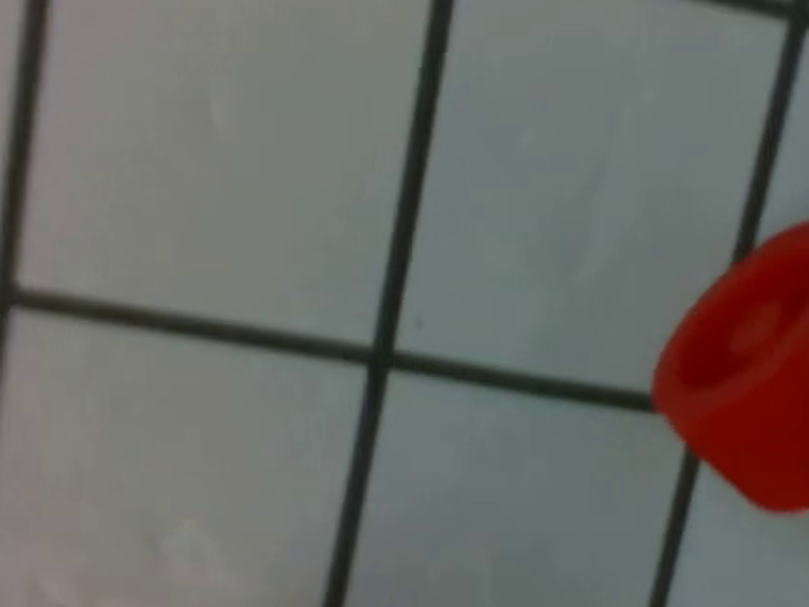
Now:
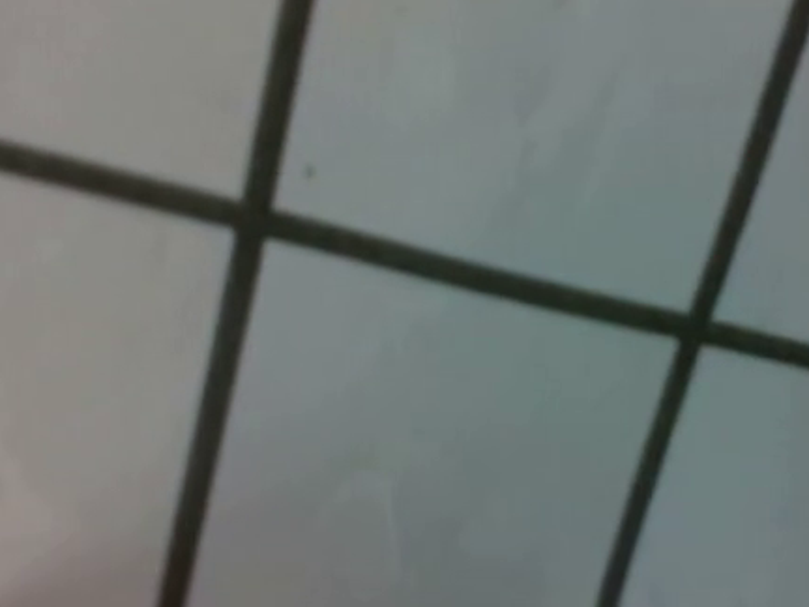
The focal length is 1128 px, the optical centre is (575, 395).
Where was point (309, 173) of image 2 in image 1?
[419, 324]
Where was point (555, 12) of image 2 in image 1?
[585, 198]
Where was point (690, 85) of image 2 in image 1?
[686, 239]
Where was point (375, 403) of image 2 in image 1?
[470, 483]
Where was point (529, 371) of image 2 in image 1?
[581, 452]
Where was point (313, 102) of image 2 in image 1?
[419, 274]
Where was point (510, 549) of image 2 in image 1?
[575, 587]
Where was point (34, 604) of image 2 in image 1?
out of view
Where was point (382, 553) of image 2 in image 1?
[480, 595]
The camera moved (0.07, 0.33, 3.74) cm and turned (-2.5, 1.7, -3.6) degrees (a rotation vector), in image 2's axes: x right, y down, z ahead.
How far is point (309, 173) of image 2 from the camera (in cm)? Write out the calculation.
Match in image 1: (419, 324)
Lens distortion: small
With the camera's turn undone = (419, 324) rotated by (2.5, -1.7, 3.6) degrees = (390, 263)
Parallax in y = 263 - 173 = 90 px
Pixels from centre = 263 - 395 = -132 px
Depth = (focal length * move down - pixels from centre * move ahead) / parallax = (1128 * 0.33 - (-132) * 3.74) / 90 = (372.24 - (-493.68)) / 90 = 865.92 / 90 = 9.6 cm
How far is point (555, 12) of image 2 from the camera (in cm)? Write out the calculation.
Match in image 1: (585, 198)
Lens distortion: small
With the camera's turn undone = (585, 198) rotated by (2.5, -1.7, 3.6) degrees = (566, 147)
Parallax in y = 147 - 12 = 135 px
Pixels from centre = 147 - 395 = -248 px
Depth = (focal length * move down - pixels from centre * move ahead) / parallax = (1128 * 0.33 - (-248) * 3.74) / 135 = (372.24 - (-927.52)) / 135 = 1299.76 / 135 = 9.6 cm
